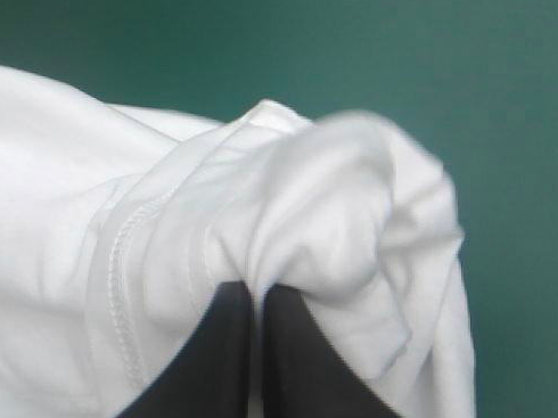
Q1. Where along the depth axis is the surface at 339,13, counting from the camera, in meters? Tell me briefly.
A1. The distance between the lens and the surface at 339,13 is 0.243 meters.

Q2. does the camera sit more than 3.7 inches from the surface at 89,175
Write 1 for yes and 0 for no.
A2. 1

